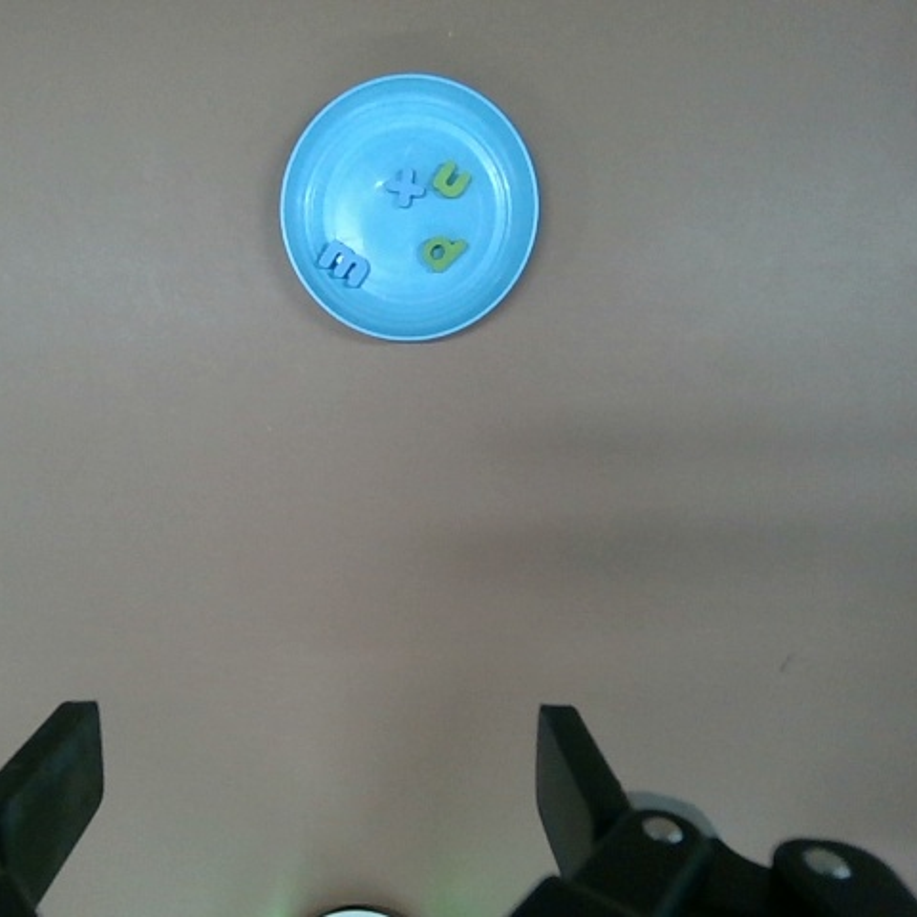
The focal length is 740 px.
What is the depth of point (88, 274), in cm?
60.9
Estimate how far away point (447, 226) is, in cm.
59.1
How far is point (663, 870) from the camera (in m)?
0.096
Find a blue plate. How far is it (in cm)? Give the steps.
Position in the image: (407, 182)
Endpoints: (409, 75), (409, 339)
Apparent size = 339 − 75 = 264 px
Physical size ≈ 19.8 cm
Depth = focal length × physical size ÷ apparent size = 740 × 19.8 ÷ 264 = 55.5 cm
